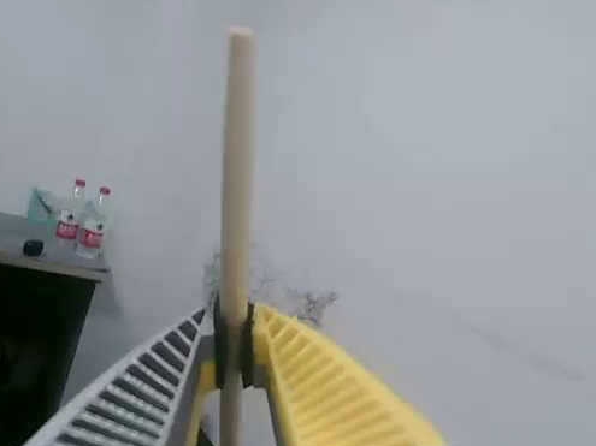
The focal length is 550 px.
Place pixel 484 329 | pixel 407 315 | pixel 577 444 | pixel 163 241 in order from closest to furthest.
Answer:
pixel 577 444 < pixel 484 329 < pixel 407 315 < pixel 163 241

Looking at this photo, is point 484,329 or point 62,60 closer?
point 484,329

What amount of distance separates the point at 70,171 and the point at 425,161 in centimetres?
123.5

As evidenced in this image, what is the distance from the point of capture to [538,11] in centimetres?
69.3

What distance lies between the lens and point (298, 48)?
1107 millimetres

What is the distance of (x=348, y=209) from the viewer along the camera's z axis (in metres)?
0.91

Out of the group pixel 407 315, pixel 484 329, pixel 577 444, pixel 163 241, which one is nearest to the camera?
pixel 577 444

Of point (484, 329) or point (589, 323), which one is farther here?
point (484, 329)

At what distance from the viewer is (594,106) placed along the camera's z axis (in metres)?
0.61

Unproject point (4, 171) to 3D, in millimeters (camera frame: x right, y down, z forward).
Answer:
(-867, -153, 1602)

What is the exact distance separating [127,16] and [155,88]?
0.23m

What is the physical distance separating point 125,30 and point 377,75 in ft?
3.33

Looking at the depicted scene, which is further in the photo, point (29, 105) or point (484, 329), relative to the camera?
point (29, 105)

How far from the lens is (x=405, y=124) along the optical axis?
0.84m

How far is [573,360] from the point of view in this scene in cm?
57.9

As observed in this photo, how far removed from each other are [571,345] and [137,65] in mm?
1454

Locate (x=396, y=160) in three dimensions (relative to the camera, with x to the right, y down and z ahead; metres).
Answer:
(0.151, -0.096, 0.843)

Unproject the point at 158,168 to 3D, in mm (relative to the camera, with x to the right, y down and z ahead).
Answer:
(-385, -149, 1501)

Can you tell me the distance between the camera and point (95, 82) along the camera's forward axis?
163.0cm

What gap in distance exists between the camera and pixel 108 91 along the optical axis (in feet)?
5.41

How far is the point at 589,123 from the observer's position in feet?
2.01

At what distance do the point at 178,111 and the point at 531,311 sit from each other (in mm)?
1101

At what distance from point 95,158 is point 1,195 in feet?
0.95
